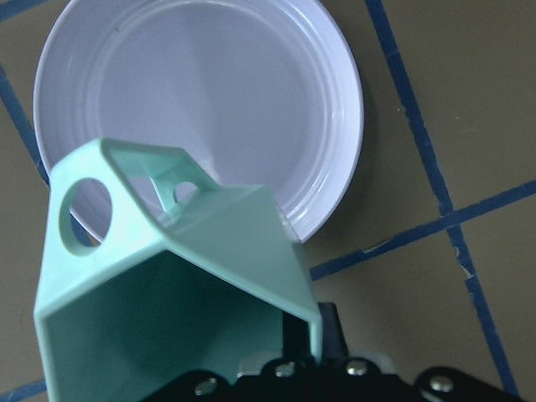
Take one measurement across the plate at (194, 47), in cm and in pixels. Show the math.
True span ≈ 19.3 cm
Edges: (50, 34), (361, 120)
Span in the image = √((361 - 50)² + (120 - 34)²) = 323 px
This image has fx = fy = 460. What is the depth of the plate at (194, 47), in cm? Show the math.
Depth = focal length · true span / span in the image = 460 · 19.3 / 323 = 27.5 cm
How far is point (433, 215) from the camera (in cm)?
32.0
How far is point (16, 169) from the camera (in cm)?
31.0
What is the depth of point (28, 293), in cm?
32.8
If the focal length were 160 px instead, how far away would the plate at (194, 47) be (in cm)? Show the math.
Depth = focal length · true span / span in the image = 160 · 19.3 / 323 = 9.6 cm
